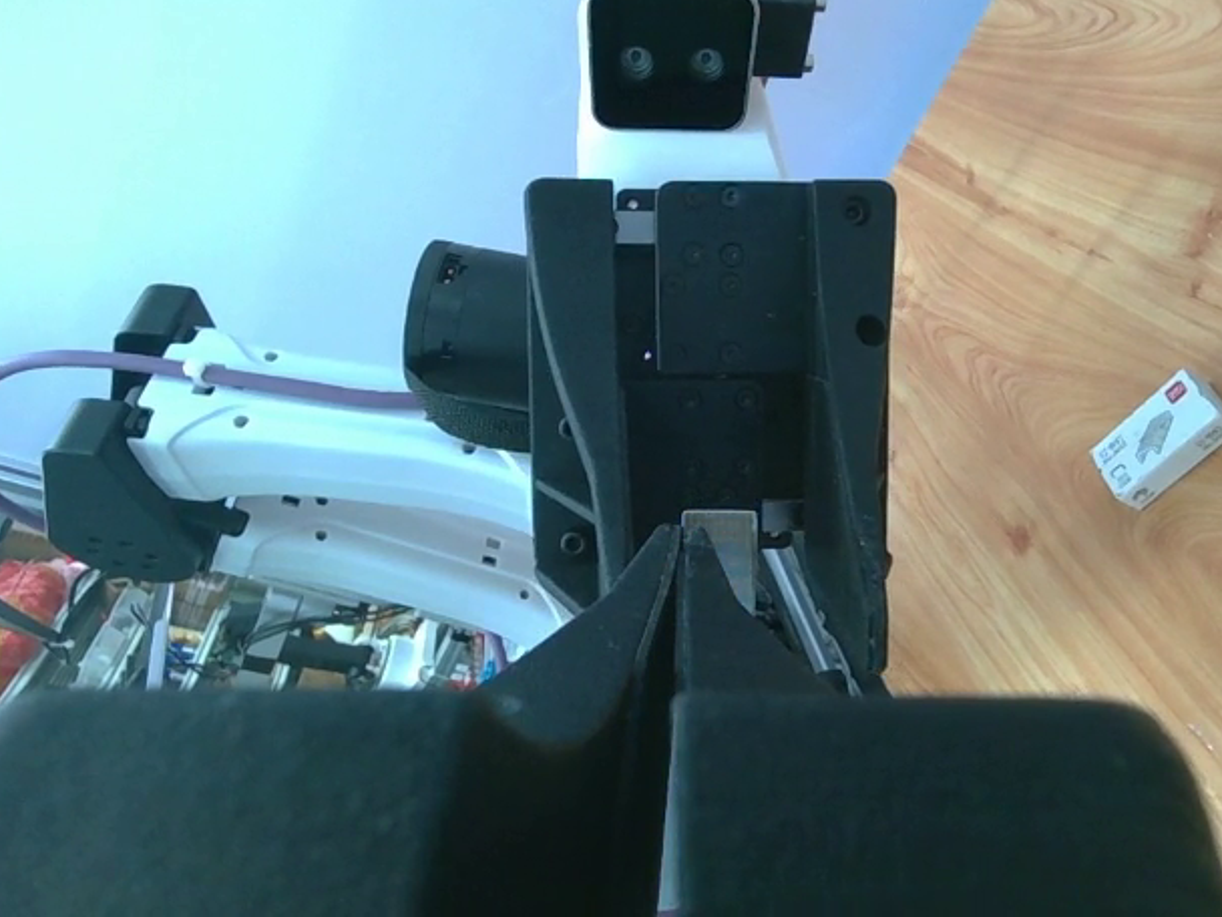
So how long's the small white box (m)? No need to be exact. Answer in JSON.
Answer:
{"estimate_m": 0.06}
How far off is the small white box from whoever took this picture (m)? No need to be exact. Answer in JSON.
Answer:
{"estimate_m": 0.35}
What's the actual width across the small white box (m)? No need to be exact. Answer in JSON.
Answer:
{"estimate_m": 0.03}
